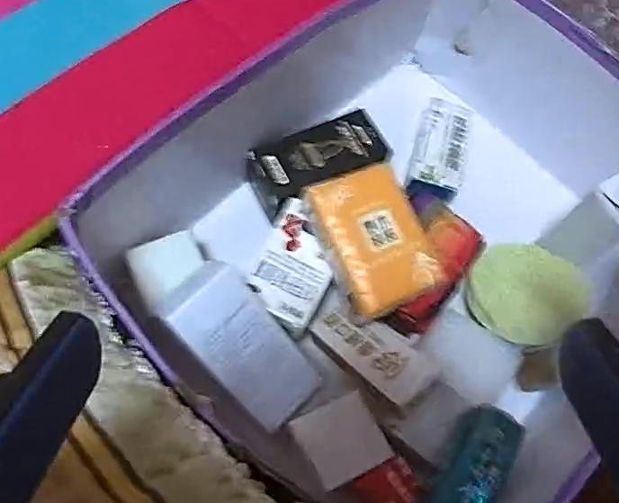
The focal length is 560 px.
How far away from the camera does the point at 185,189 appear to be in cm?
30.3

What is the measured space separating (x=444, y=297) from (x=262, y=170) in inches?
5.23

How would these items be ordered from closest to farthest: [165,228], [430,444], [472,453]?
[472,453] → [430,444] → [165,228]

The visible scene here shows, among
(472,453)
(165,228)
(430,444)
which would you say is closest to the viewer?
(472,453)

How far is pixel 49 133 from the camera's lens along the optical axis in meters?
0.243

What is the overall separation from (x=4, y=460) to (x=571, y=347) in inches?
4.21

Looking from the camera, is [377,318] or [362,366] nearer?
[362,366]

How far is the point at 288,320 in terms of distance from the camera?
0.292 metres

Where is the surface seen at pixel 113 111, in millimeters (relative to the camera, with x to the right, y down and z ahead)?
(-96, -66, 252)

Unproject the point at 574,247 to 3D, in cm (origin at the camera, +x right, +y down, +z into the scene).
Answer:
(17.2, 0.2, 33.4)

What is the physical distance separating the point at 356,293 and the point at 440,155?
0.450ft

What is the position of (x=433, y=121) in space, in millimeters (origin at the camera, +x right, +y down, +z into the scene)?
(87, -91, 375)

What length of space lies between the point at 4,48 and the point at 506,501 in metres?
0.354

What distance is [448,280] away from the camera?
1.053ft

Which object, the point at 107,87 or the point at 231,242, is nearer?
the point at 107,87

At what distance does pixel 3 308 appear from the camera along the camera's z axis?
188 mm

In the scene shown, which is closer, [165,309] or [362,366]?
[165,309]

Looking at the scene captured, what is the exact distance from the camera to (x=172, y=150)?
0.861 feet

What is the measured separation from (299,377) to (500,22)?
0.267 metres

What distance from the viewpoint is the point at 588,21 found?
86.4cm

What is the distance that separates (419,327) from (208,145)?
0.162 m

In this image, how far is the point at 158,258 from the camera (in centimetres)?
29.8

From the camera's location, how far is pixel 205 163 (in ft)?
0.984
